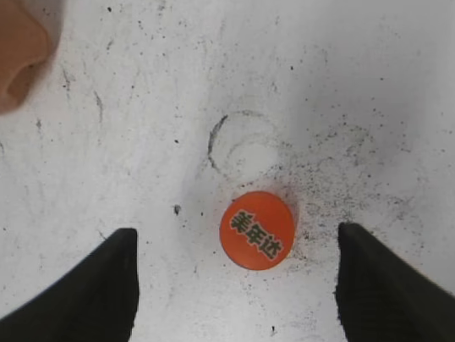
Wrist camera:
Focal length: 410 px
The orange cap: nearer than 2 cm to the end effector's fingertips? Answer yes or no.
No
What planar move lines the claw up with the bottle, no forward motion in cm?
Left by 8.2 cm, then up by 5.3 cm
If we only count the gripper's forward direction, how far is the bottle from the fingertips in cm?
6.1 cm
